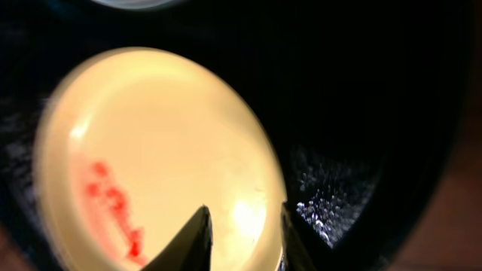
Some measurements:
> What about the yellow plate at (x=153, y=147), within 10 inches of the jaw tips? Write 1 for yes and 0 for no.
1
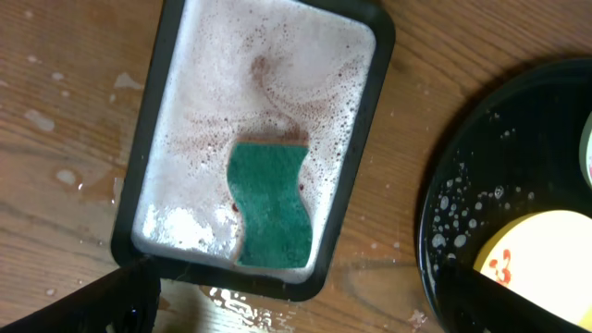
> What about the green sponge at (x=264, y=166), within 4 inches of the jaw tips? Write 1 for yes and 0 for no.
0
